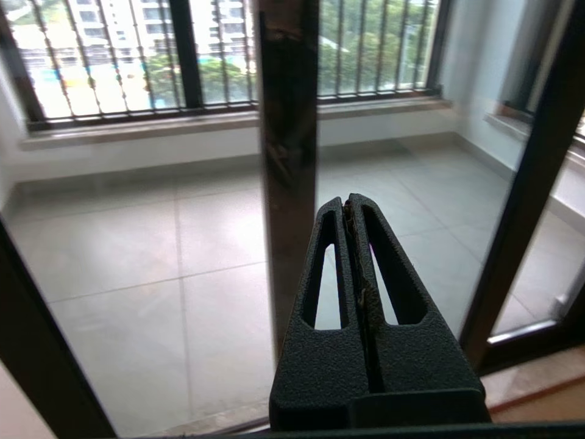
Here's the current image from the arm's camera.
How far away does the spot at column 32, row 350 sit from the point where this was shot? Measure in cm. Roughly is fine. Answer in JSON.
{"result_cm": 63}
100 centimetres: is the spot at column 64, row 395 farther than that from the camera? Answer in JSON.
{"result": false}
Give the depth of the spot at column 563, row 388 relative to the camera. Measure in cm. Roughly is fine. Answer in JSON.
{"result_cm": 114}
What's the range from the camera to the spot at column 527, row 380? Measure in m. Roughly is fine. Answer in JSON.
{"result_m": 1.14}
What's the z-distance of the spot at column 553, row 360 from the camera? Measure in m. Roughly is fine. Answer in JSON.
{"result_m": 1.19}
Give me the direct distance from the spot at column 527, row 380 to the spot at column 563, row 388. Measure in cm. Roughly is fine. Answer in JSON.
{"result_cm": 12}
